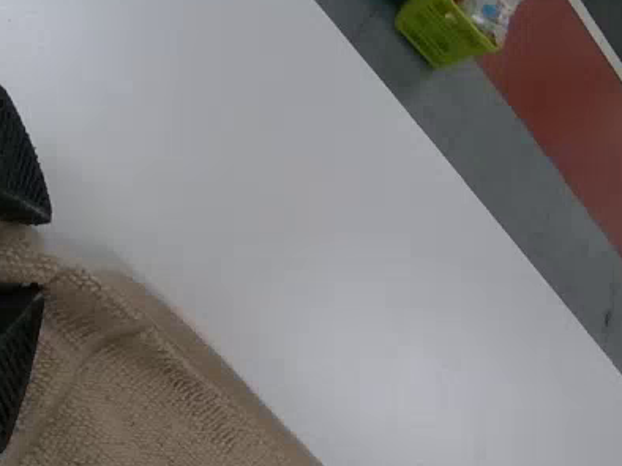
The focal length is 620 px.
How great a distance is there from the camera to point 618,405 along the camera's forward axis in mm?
381

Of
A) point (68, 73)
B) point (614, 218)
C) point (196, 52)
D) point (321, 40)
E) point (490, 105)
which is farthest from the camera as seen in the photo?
point (614, 218)

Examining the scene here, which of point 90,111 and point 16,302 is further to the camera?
point 90,111

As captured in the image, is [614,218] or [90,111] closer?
[90,111]

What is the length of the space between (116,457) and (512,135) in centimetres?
202.3

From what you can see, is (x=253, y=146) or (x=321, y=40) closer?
(x=253, y=146)

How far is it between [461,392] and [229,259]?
137 mm

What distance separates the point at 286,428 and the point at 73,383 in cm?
8.3

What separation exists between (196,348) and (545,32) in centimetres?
250.2

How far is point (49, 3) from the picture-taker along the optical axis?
22.1 cm

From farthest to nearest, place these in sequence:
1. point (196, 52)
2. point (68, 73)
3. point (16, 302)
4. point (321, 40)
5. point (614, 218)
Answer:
point (614, 218) > point (321, 40) > point (196, 52) > point (68, 73) > point (16, 302)

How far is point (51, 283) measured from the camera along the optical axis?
0.18 metres

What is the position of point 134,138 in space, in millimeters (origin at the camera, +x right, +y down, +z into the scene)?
(-65, -35, 227)

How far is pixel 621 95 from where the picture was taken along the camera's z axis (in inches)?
106.37

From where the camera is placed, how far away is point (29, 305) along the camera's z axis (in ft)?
0.56

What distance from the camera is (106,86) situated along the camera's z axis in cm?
22.6

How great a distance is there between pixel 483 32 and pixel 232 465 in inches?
65.82

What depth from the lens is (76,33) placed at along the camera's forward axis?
0.22 metres

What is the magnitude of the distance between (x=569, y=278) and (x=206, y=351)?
1995 mm

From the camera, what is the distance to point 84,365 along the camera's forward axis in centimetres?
19.0

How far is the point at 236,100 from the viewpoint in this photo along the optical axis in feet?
0.86

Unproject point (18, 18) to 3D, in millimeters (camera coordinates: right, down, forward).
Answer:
(-101, -75, 211)

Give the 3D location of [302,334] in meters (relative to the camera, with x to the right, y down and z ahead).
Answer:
(-0.004, 0.041, 0.250)
